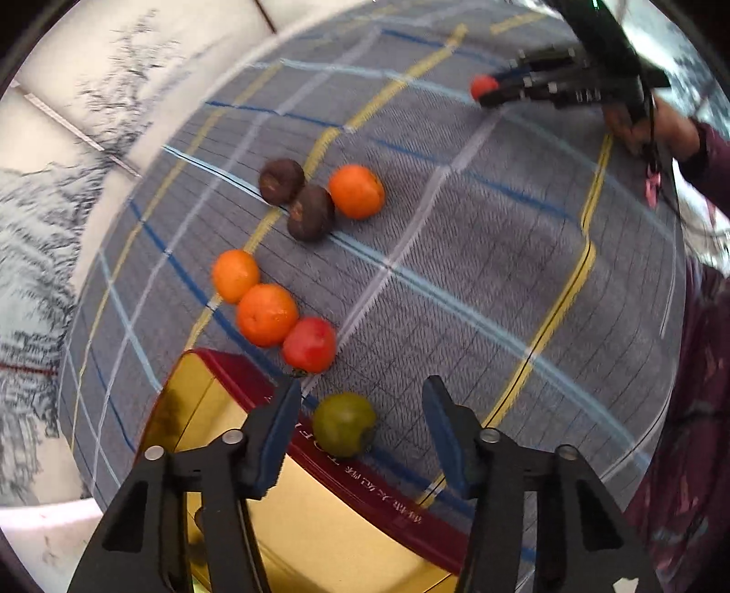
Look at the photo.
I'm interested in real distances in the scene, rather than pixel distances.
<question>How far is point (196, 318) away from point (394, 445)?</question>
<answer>7.4 inches</answer>
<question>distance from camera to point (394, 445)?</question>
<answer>6.2 inches</answer>
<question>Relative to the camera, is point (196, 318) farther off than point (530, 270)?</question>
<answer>yes</answer>
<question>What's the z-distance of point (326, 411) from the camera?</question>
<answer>5.6 inches</answer>
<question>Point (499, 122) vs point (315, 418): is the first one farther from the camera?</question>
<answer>yes</answer>
